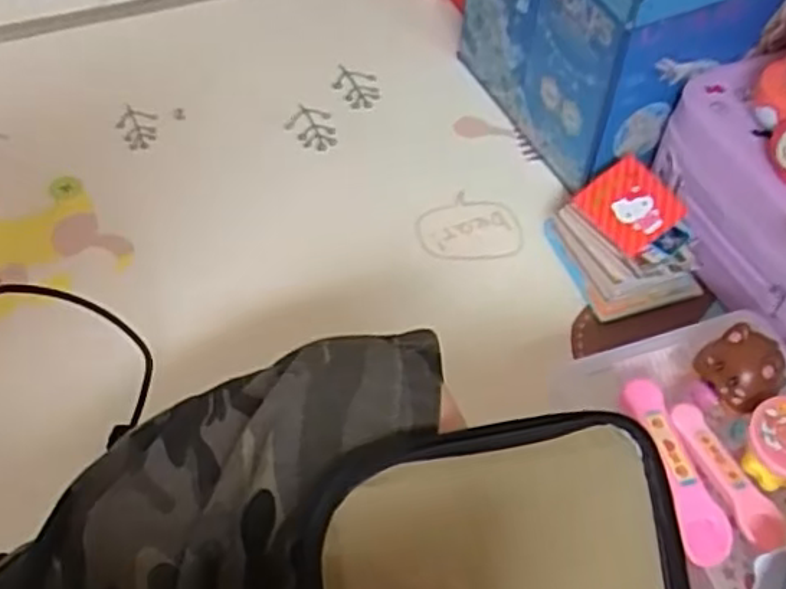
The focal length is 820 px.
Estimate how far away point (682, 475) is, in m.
0.507
